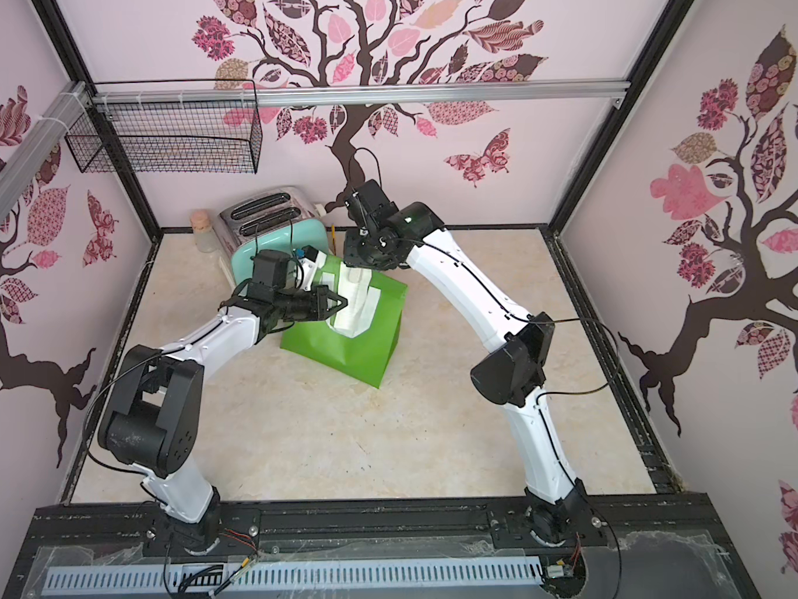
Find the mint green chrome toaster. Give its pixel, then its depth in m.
(284, 218), 1.004 m
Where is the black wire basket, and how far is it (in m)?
(105, 137), 0.978 m
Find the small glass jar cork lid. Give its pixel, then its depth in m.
(202, 220), 1.105 m
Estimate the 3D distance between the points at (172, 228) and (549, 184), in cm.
110.4
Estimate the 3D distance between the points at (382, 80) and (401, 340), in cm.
59.6
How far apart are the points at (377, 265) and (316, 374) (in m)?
0.309
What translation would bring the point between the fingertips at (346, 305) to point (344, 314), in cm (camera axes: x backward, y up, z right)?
0.5, -1.8, -0.5
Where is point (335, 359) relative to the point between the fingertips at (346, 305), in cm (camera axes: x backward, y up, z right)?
-1.7, -11.7, -2.3
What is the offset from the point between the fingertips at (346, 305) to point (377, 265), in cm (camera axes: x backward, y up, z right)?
9.3, 8.2, 5.6
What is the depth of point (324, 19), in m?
0.842
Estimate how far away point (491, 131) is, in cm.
106.0
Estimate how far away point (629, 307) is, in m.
0.968
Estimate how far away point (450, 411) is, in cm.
89.3
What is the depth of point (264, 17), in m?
0.834
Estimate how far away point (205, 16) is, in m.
0.835
